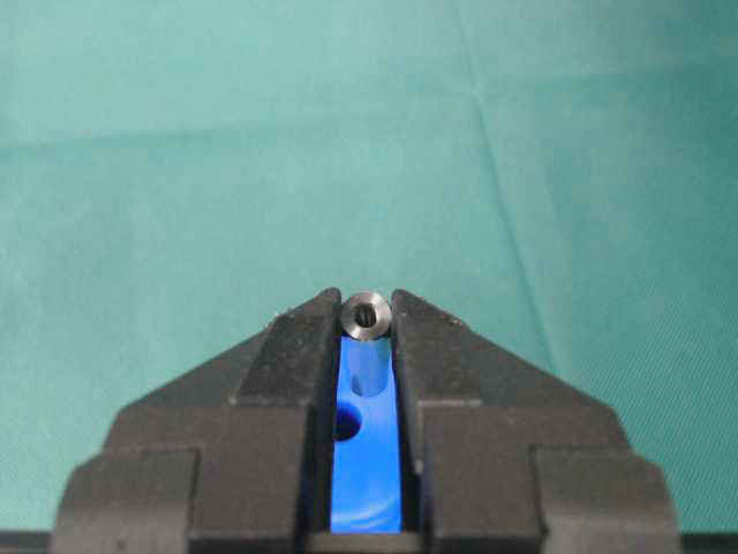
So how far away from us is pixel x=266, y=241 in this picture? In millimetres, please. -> 315mm
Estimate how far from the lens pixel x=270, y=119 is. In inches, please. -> 13.7in
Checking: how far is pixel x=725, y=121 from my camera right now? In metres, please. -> 0.345m
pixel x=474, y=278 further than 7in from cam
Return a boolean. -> true
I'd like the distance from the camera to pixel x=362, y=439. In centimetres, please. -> 22.6cm
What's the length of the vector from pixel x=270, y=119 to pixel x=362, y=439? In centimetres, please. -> 17.8cm
